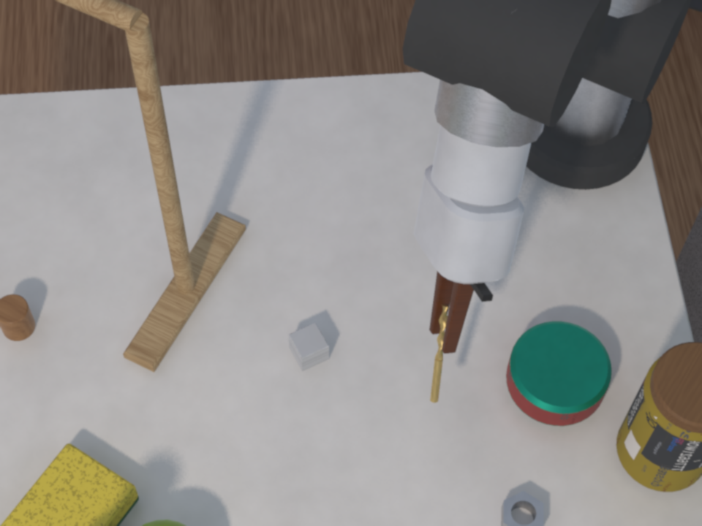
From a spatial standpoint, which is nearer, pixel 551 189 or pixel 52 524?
pixel 52 524

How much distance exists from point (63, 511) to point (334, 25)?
1.271 meters

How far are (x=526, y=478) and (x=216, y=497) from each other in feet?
0.833

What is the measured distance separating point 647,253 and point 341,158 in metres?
0.294

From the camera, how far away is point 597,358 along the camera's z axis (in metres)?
1.119

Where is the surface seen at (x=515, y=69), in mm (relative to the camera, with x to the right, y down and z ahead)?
(105, -124, 856)

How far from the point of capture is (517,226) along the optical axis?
0.950 m

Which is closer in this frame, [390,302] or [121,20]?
[121,20]

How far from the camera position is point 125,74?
2.112 metres

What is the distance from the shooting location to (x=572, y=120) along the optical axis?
119.7cm

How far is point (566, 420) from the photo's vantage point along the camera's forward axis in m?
1.111

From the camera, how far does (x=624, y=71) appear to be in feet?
3.601

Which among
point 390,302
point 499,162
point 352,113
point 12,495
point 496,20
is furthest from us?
point 352,113

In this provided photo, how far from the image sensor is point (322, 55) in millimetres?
2138

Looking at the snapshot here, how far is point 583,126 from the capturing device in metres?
1.199

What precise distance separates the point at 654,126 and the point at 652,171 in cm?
85.7

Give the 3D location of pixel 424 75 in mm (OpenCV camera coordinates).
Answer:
(71, -182, 1305)

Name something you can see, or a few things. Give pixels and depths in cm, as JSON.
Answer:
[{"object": "nut", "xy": [524, 503], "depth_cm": 108.1}]
